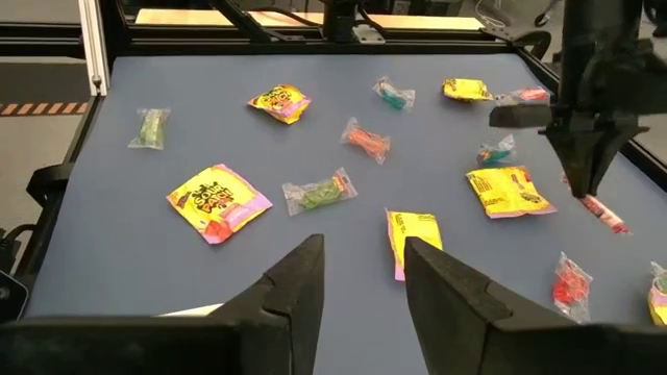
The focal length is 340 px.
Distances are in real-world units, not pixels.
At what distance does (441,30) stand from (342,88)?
309 millimetres

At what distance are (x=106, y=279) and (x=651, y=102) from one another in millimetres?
473

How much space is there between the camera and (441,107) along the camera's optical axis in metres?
0.517

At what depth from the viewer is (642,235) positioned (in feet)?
1.272

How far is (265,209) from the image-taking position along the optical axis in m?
0.353

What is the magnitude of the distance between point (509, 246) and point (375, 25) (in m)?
0.480

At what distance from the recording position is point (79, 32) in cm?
51.6

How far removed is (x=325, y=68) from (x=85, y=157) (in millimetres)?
361

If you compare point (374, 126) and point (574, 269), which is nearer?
point (574, 269)

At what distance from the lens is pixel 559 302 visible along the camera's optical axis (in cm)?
31.5

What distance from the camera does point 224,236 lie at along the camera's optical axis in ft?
1.055

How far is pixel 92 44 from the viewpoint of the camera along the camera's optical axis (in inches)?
17.84

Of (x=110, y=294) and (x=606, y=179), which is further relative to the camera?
(x=606, y=179)

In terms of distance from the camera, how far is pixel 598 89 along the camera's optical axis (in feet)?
0.989

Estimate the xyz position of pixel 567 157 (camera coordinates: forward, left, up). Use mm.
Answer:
(339, -234, 32)

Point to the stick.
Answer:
(604, 216)

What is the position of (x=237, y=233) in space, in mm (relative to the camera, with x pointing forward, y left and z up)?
(330, 97, -43)

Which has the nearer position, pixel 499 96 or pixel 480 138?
pixel 480 138
